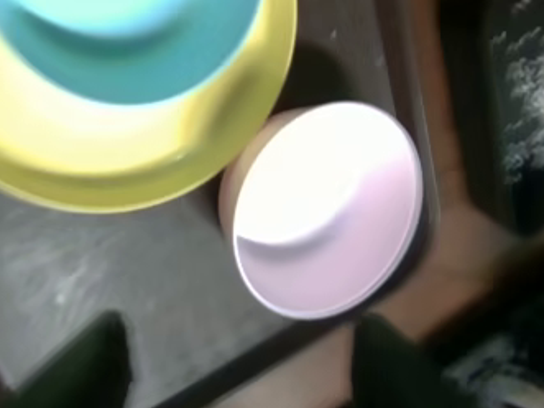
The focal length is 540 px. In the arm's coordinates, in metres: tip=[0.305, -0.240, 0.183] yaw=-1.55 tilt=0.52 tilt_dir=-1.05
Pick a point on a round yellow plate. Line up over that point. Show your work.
Round yellow plate: pixel (86, 157)
Going straight down, the gripper lands at: (60, 146)
Gap right in the picture ~ 0.012 m
Gap up in the picture ~ -0.006 m
Picture right, in the arm's axes = (cos(yaw), sin(yaw)) = (cos(-1.55), sin(-1.55)) = (0.021, -1.000)
Picture up, in the arm's axes = (-sin(yaw), cos(yaw)) = (1.000, 0.021)
Move = gap right * picture right + gap up * picture up = 0.012 * (0.021, -1.000) + (-0.006) * (1.000, 0.021) = (-0.006, -0.012) m
New position = tip + move = (0.305, -0.240) + (-0.006, -0.012) = (0.299, -0.252) m
Distance to move = sqrt((-0.006)**2 + (-0.012)**2) = 0.013 m
Lined up before the move (within 0.02 m)? 0.013 < 0.02, so yes
